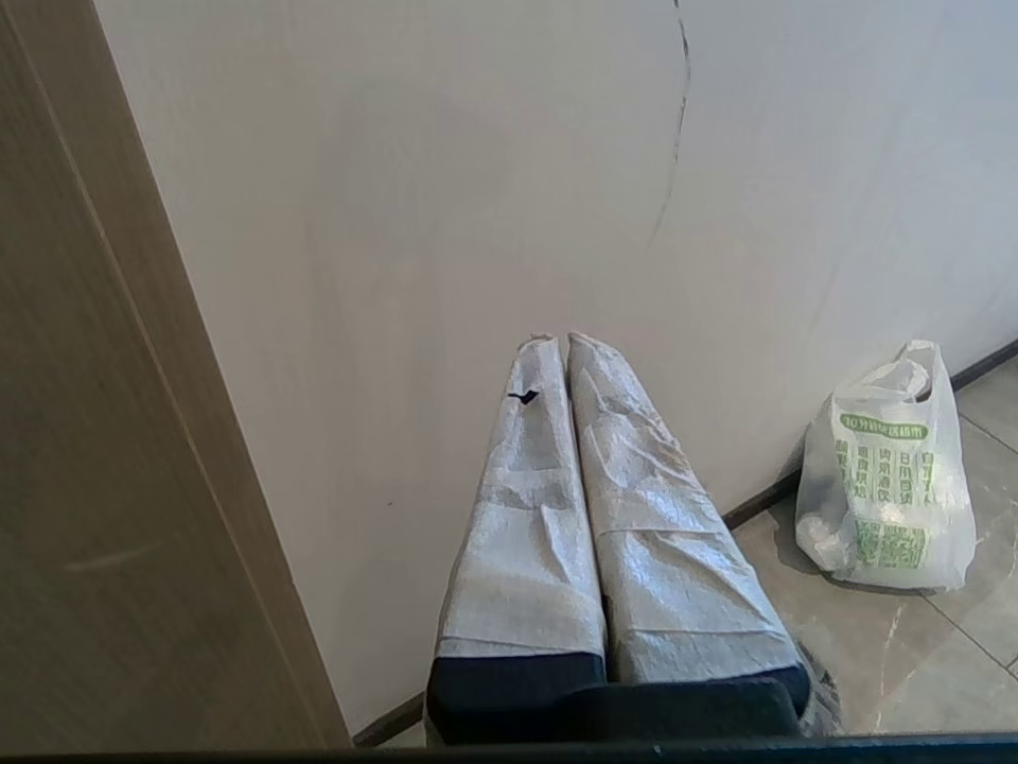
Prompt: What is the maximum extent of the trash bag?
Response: About 316 mm

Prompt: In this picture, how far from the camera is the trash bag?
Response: About 979 mm

